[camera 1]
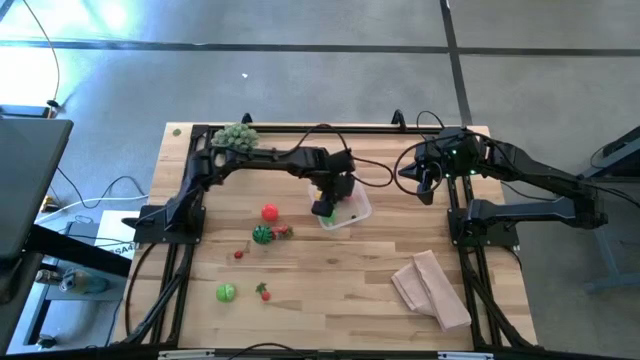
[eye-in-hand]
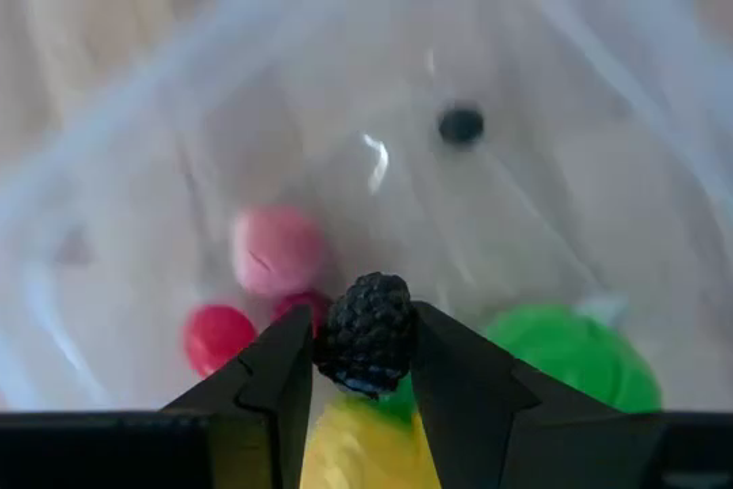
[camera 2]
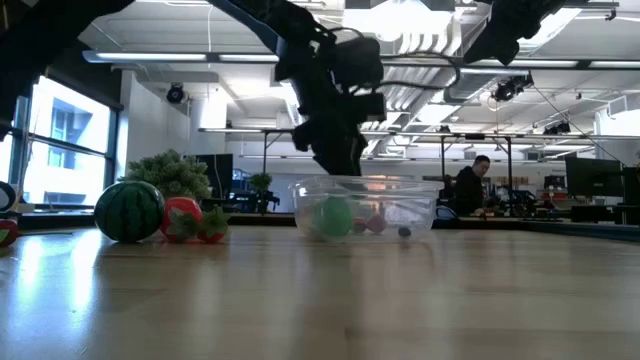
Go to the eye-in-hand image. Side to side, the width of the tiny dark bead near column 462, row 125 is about 1.7 cm.
